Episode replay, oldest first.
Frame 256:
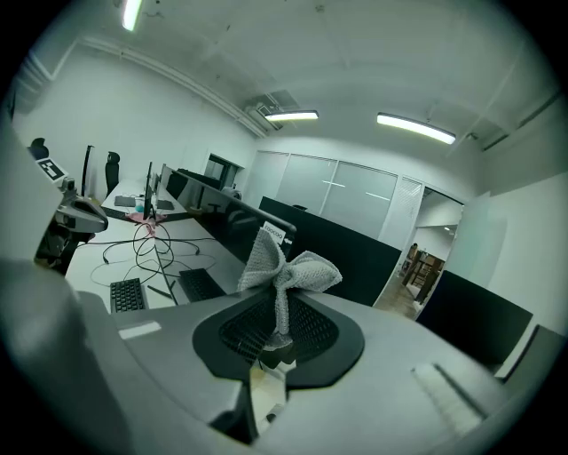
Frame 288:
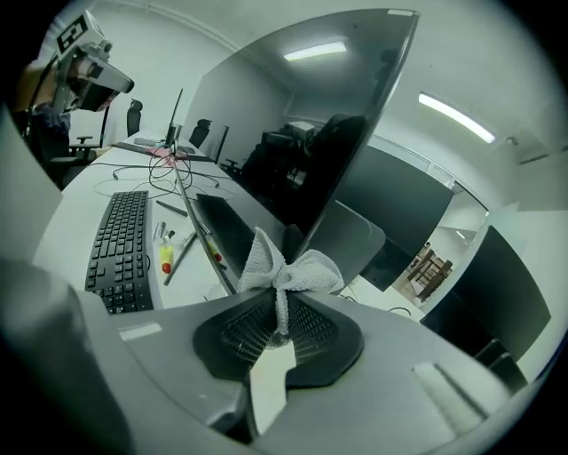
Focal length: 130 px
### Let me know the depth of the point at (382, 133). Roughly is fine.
roughly 1.8 metres

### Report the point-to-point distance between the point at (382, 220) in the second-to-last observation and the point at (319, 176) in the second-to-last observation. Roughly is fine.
roughly 1.5 metres

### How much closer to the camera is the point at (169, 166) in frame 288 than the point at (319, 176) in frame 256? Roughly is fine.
2.0 metres

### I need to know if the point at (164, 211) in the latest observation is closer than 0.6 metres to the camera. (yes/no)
yes

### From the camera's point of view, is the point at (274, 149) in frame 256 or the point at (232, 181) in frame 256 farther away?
the point at (232, 181) in frame 256

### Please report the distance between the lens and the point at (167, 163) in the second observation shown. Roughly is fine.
roughly 0.7 metres

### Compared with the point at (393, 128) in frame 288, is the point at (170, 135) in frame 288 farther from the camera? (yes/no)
no

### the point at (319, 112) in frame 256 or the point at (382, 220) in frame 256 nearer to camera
the point at (382, 220) in frame 256

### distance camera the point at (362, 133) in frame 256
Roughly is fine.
roughly 2.2 metres

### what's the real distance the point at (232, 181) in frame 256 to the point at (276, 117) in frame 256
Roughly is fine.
roughly 2.4 metres

